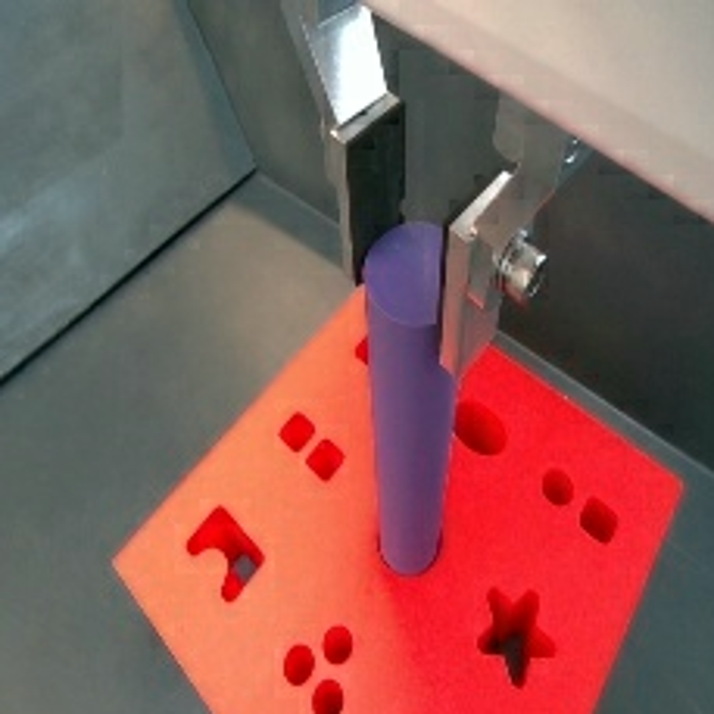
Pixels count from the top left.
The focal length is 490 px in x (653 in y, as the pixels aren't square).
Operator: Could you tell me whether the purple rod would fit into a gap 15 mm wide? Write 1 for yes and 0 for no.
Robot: 0
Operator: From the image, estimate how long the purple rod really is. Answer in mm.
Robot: 142 mm
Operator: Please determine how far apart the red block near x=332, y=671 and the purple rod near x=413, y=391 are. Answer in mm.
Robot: 130 mm
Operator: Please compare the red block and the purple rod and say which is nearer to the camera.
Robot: the purple rod
